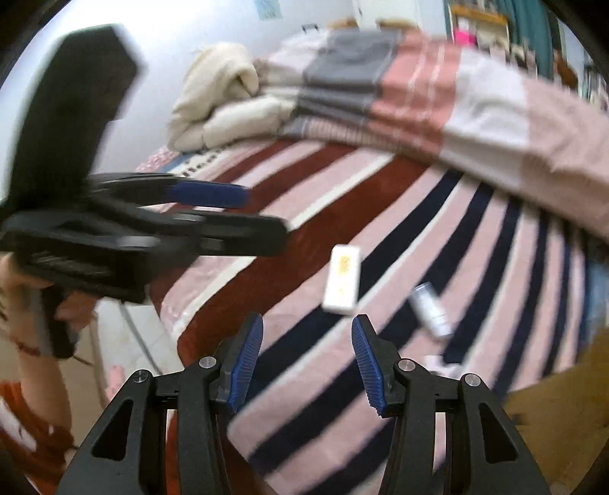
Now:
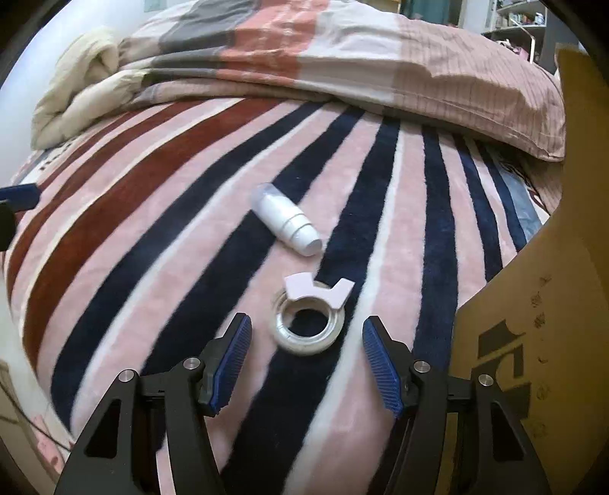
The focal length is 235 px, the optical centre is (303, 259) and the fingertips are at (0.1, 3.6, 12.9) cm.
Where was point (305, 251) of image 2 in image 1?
[438, 337]
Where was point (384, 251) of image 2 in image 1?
[482, 344]
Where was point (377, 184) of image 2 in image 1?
[490, 284]
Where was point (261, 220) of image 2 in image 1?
[412, 309]
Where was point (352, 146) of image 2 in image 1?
[481, 238]
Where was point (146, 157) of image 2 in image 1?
[318, 213]
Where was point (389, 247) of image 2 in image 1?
[486, 342]
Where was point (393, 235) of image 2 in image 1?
[490, 332]
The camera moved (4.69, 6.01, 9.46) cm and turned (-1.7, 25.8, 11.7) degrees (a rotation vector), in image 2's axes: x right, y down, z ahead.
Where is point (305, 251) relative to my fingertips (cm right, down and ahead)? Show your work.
Same point in image 1: (438, 337)
Lens distortion: too large to triangulate
Estimated depth ~ 14.9 cm
Right of the camera = (x - centre x) * depth / focal length = (305 - 303) * 14.9 / 235 = 0.1 cm
Down from the camera = (y - centre y) * depth / focal length = (251 - 259) * 14.9 / 235 = -0.5 cm
Offset = (right, down, depth) - fingertips = (0.1, -0.5, 14.9) - (0.1, 3.6, 12.9) = (0.0, -4.1, 2.0) cm
Would closing now pinch that exact spot? no
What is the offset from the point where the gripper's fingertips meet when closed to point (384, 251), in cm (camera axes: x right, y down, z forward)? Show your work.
Same point in image 1: (482, 344)
Lens distortion: too large to triangulate
Estimated depth ~ 16.3 cm
Right of the camera ~ 5.8 cm
Down from the camera ~ -0.6 cm
Offset = (right, down, depth) - fingertips = (5.8, -0.6, 16.3) - (0.1, 3.6, 12.9) = (5.7, -4.2, 3.4) cm
Would closing now pinch that exact spot? no
